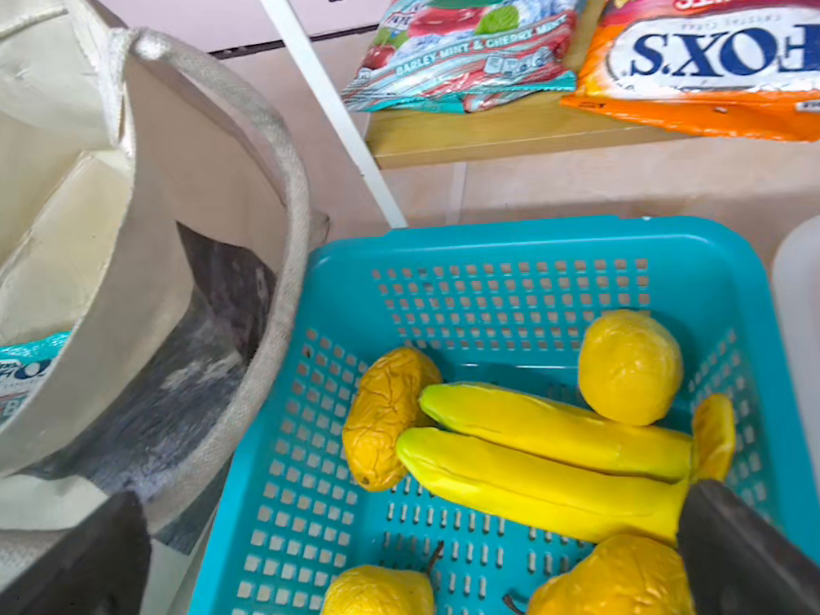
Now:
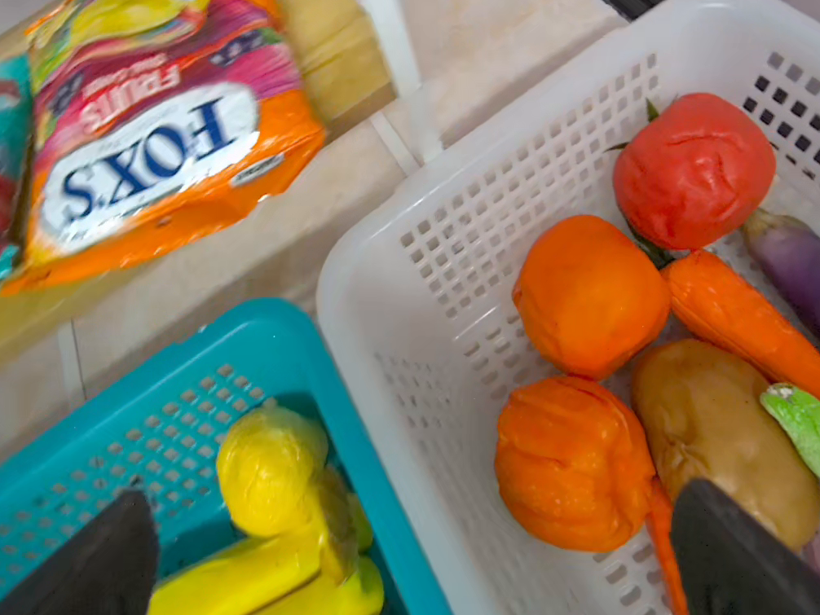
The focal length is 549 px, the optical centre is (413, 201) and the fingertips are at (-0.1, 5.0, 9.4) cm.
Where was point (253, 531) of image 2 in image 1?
[594, 403]
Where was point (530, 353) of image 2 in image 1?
out of view
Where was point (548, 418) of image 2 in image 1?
out of view
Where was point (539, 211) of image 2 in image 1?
out of view
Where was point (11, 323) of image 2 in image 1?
[535, 129]
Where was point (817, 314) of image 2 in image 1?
out of view
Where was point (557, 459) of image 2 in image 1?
out of view
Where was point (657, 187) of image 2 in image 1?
out of view
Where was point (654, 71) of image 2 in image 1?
out of view
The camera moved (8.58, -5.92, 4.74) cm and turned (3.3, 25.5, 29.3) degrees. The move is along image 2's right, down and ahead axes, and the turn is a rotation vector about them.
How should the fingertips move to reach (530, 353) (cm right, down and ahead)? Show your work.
In image 1: out of view, so can't triangulate
Depth ≈ 31.5 cm
Right of the camera ≈ 6.7 cm
Down from the camera ≈ 8.2 cm
Offset = (right, down, depth) - fingertips = (6.7, 8.2, 31.5) - (-0.1, 5.0, 9.4) = (6.8, 3.2, 22.1) cm
Between the fingers? no
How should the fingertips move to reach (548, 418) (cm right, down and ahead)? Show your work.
In image 1: out of view, so can't triangulate
Depth ≈ 23.4 cm
Right of the camera ≈ 5.8 cm
Down from the camera ≈ 8.7 cm
Offset = (right, down, depth) - fingertips = (5.8, 8.7, 23.4) - (-0.1, 5.0, 9.4) = (5.9, 3.7, 14.0) cm
Between the fingers? no
